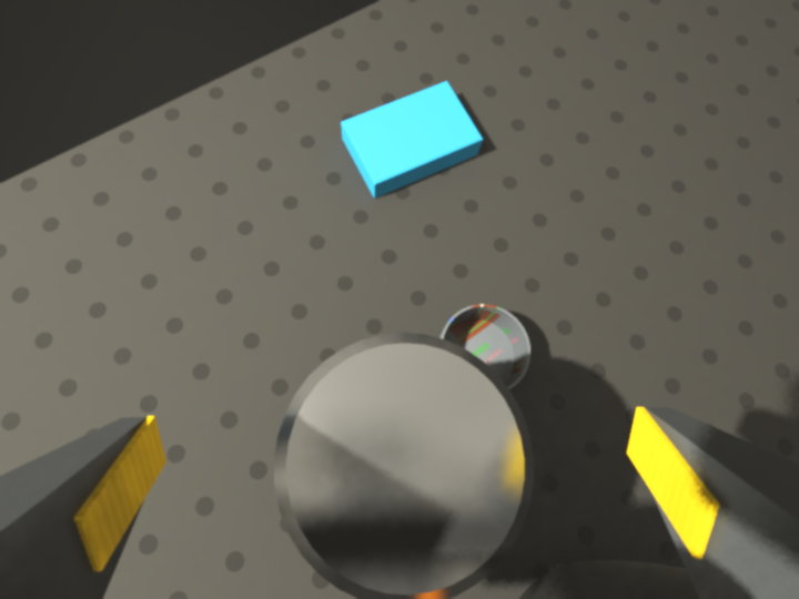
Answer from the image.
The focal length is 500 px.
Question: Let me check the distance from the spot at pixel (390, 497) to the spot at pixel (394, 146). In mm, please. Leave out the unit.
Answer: 193

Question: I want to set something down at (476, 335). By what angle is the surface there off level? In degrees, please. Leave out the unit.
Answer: 0

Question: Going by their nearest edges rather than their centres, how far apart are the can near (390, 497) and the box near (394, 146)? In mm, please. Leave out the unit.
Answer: 100

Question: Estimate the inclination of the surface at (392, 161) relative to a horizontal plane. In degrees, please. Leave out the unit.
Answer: 0

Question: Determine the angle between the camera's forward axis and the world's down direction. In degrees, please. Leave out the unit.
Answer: 17

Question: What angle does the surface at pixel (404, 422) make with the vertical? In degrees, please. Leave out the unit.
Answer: 90

